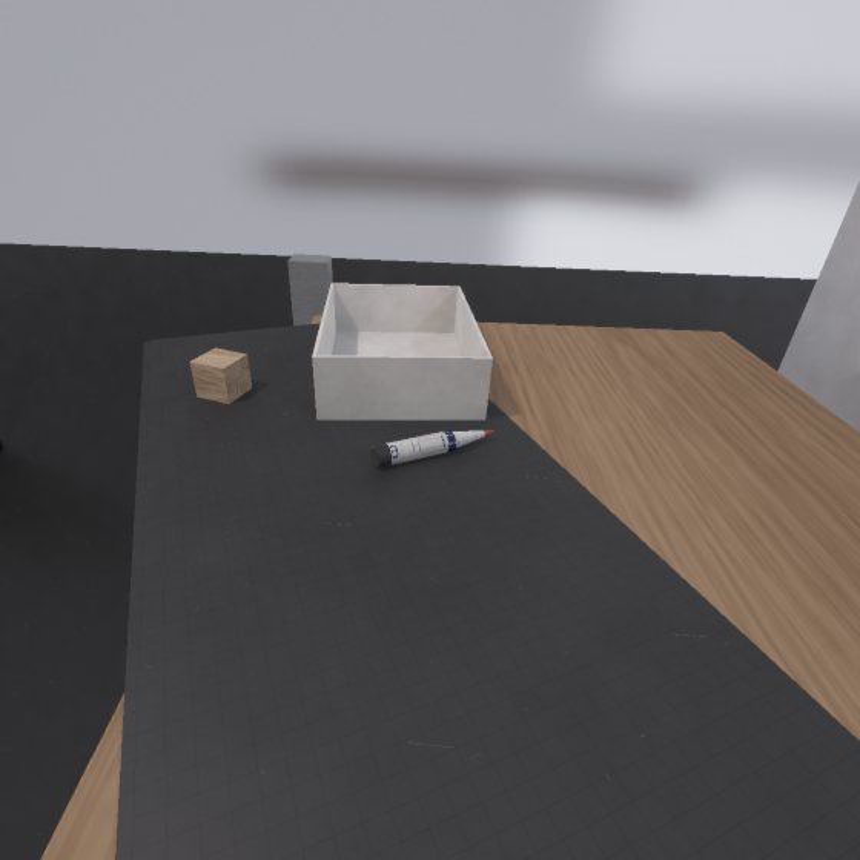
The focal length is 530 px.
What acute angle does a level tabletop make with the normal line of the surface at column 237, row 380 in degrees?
0
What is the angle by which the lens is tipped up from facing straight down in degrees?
59
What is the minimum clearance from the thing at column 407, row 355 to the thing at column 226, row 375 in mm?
67
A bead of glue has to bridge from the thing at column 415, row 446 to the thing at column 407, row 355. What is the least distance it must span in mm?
33
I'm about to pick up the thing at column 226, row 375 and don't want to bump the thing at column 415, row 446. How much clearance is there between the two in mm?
159
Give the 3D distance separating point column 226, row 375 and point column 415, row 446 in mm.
190
